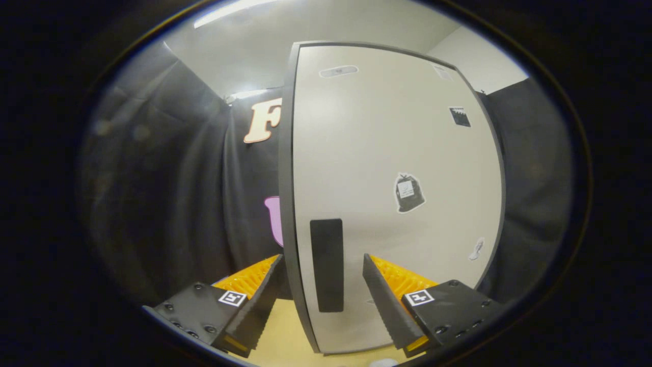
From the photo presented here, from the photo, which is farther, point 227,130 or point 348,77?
point 227,130

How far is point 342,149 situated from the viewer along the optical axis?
0.522 ft

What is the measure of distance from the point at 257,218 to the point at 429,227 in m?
0.701

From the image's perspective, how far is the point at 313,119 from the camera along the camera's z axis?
160mm

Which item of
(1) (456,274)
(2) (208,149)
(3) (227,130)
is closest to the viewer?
(1) (456,274)

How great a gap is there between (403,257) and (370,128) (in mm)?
161

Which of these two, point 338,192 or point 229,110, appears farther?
point 229,110

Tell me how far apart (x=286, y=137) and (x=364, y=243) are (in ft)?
0.465

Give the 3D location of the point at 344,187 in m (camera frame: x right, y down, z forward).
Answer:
(0.013, -0.003, 0.157)

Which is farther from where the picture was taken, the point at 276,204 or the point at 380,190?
the point at 276,204

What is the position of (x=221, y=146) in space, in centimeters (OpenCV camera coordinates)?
(-58.8, -27.1, 72.7)

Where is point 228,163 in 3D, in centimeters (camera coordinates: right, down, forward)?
(-52.9, -15.6, 73.7)

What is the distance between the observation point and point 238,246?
2.246ft

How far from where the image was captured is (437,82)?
170 millimetres

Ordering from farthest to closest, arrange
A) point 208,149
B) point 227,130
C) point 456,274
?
point 227,130 > point 208,149 > point 456,274

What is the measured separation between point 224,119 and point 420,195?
1024 mm

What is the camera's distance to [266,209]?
694 mm

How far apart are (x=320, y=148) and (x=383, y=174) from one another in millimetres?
69

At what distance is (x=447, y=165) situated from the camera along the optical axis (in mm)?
161

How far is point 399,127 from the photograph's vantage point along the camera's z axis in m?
0.163

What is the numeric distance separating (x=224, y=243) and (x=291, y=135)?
2.629 feet

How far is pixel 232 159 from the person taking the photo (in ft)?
2.417

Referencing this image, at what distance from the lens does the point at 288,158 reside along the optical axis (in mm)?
152
